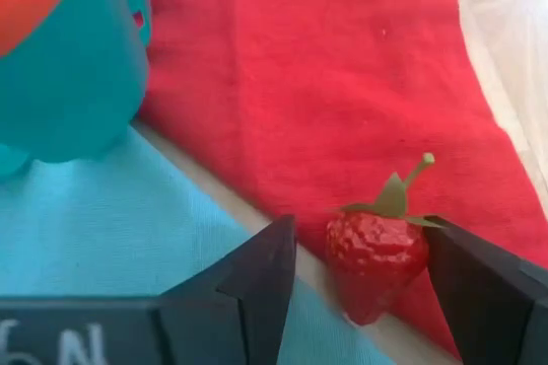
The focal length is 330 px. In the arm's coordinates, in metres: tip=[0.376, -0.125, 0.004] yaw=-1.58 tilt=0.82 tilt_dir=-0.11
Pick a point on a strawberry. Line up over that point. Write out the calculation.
Strawberry: at (377, 248)
Where the gripper would land: (354, 236)
Error right in the picture ≈ 0.003 m
Error up in the picture ≈ -0.008 m
Picture right, in the arm's axes = (cos(yaw), sin(yaw)) = (cos(-1.58), sin(-1.58)) = (-0.009, -1.000)
Picture up, in the arm's axes = (-sin(yaw), cos(yaw)) = (1.000, -0.009)
Move = error right × picture right + error up × picture up = 0.003 × (-0.009, -1.000) + (-0.008) × (1.000, -0.009) = (-0.008, -0.003) m
Target = tip + move = (0.376, -0.125) + (-0.008, -0.003) = (0.368, -0.128) m
Length of the move = √((-0.008)² + (-0.003)²) = 0.009 m
Already lined up (within 0.02 m)? 0.009 < 0.02, so yes
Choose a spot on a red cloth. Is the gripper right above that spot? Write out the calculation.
Red cloth: at (334, 92)
Where the gripper would land: (354, 236)
Error right in the picture ≈ -0.006 m
Error up in the picture ≈ 0.064 m
Picture right, in the arm's axes = (cos(yaw), sin(yaw)) = (cos(-1.58), sin(-1.58)) = (-0.009, -1.000)
Picture up, in the arm's axes = (-sin(yaw), cos(yaw)) = (1.000, -0.009)
Move = error right × picture right + error up × picture up = -0.006 × (-0.009, -1.000) + 0.064 × (1.000, -0.009) = (0.064, 0.005) m
Target = tip + move = (0.376, -0.125) + (0.064, 0.005) = (0.440, -0.120) m
Length of the move = √(0.064² + 0.005²) = 0.064 m
Lined up (within 0.02 m)? 0.064 ≥ 0.02, so no
